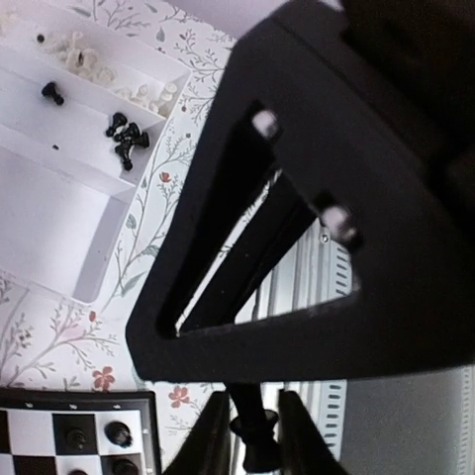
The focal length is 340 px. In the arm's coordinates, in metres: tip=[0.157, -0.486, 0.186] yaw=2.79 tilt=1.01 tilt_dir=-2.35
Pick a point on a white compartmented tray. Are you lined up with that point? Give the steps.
White compartmented tray: pixel (37, 192)
Going straight down, the gripper lands at: (127, 383)
Offset right in the picture ≈ -0.097 m
Offset up in the picture ≈ 0.138 m
Picture right, in the arm's axes = (cos(yaw), sin(yaw)) = (cos(2.79), sin(2.79)) = (-0.939, 0.344)
Picture up, in the arm's axes = (-sin(yaw), cos(yaw)) = (-0.344, -0.939)
Move = offset right · picture right + offset up · picture up = -0.097 · (-0.939, 0.344) + 0.138 · (-0.344, -0.939) = (0.044, -0.163) m
Target = tip + move = (0.157, -0.486) + (0.044, -0.163) = (0.201, -0.649) m
Distance to move = √(0.044² + (-0.163)²) = 0.169 m
Lined up (within 0.02 m)? 0.169 ≥ 0.02, so no
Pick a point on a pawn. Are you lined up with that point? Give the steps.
Pawn: pixel (119, 121)
Going straight down, the gripper lands at: (127, 383)
Offset right in the picture ≈ -0.046 m
Offset up in the picture ≈ 0.226 m
Picture right, in the arm's axes = (cos(yaw), sin(yaw)) = (cos(2.79), sin(2.79)) = (-0.939, 0.344)
Picture up, in the arm's axes = (-sin(yaw), cos(yaw)) = (-0.344, -0.939)
Move = offset right · picture right + offset up · picture up = -0.046 · (-0.939, 0.344) + 0.226 · (-0.344, -0.939) = (-0.035, -0.228) m
Target = tip + move = (0.157, -0.486) + (-0.035, -0.228) = (0.122, -0.714) m
Distance to move = √((-0.035)² + (-0.228)²) = 0.231 m
Lined up (within 0.02 m)? 0.231 ≥ 0.02, so no
